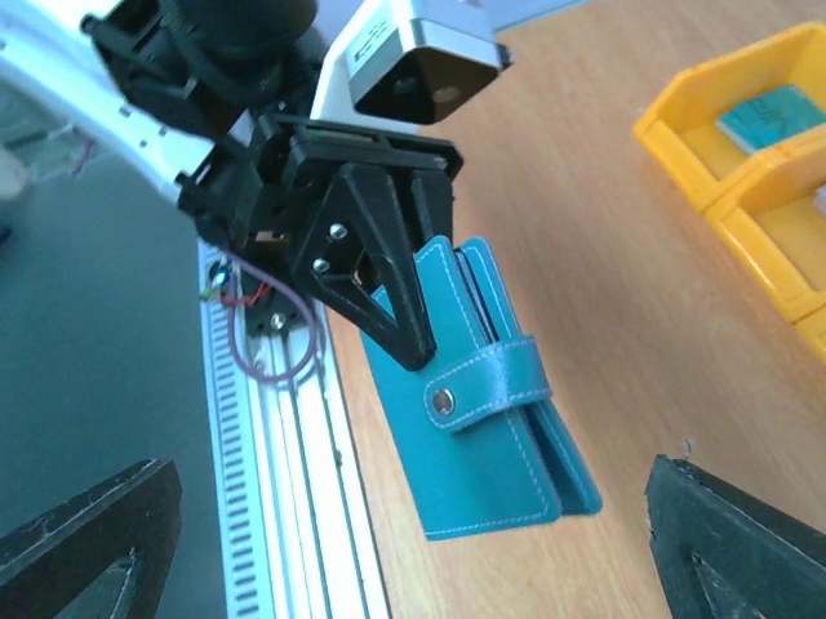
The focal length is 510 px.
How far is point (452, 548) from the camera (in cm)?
40.1
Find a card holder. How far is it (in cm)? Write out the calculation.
Pixel: (492, 461)
Opposite edges: (423, 248), (516, 526)
Apparent size = sqrt((516 - 423)^2 + (526 - 248)^2) = 293 px
Actual size ≈ 10.0 cm
Depth = focal length * actual size / apparent size = 510 * 10.0 / 293 = 17.4 cm
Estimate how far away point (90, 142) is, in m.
0.697
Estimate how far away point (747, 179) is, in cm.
41.9
